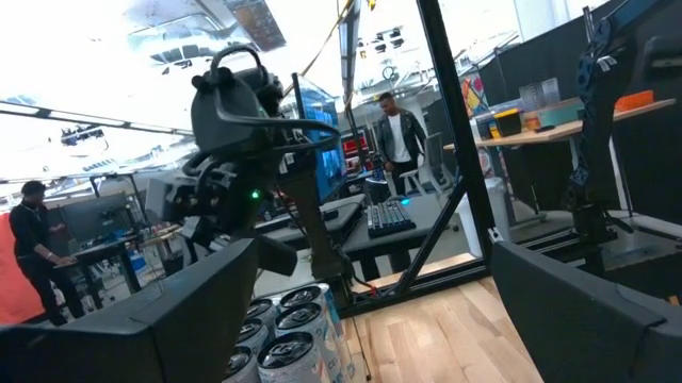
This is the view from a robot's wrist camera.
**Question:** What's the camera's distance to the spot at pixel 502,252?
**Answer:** 10.0cm

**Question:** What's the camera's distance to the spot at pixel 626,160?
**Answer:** 291.9cm

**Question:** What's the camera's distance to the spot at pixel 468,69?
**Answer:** 402.2cm

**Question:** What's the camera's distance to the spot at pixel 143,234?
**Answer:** 434.9cm

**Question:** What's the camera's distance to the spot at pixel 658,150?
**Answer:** 262.5cm

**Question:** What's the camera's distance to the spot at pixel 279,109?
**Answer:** 37.8cm

